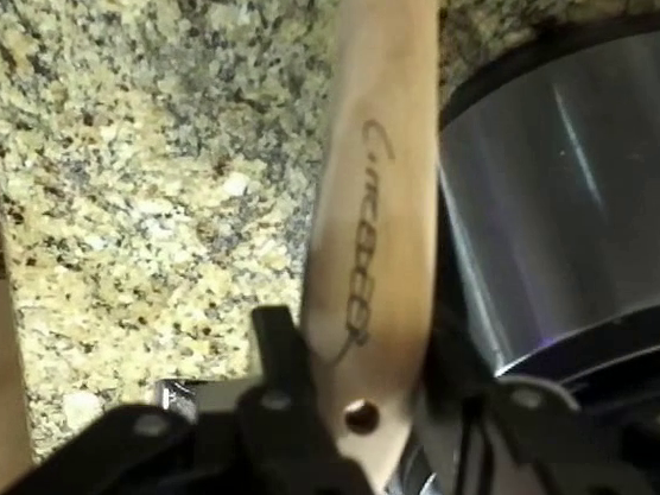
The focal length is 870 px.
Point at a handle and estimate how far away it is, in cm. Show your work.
Location: (367, 290)
Edge pixels: (327, 163), (435, 173)
Apparent size = √((435 - 327)² + (173 - 163)²) = 108 px
Actual size ≈ 1.9 cm
Distance from the camera = focal length · actual size / apparent size = 870 · 1.9 / 108 = 15.3 cm
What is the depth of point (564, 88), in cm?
34.8
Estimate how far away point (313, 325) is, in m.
0.156
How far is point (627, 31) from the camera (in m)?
0.358
